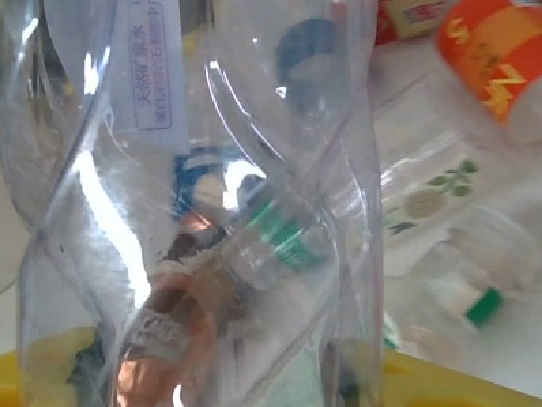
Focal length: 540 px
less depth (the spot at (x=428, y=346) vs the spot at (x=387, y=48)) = the spot at (x=428, y=346)
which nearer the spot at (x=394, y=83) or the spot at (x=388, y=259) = the spot at (x=388, y=259)
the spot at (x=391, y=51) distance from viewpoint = 16 in
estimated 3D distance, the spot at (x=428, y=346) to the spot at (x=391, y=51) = 9 in
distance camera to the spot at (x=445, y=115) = 12 in
